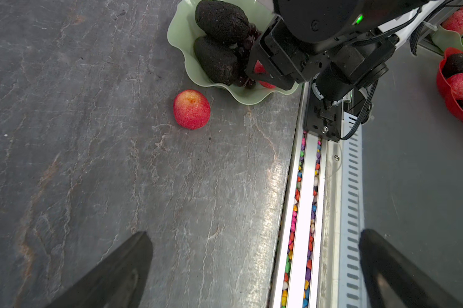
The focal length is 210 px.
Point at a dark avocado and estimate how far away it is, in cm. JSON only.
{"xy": [221, 18], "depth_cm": 30.6}
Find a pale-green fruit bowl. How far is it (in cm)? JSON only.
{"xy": [183, 30], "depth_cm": 32.9}
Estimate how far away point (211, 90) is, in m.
0.358
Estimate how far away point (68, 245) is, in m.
0.229
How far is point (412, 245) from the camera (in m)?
0.336
